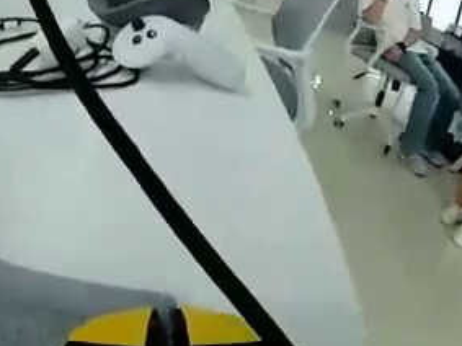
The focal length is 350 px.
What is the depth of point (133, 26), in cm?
33.0
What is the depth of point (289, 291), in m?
0.156
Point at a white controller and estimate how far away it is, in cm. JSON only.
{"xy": [151, 39], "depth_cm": 32.1}
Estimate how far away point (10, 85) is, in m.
0.278
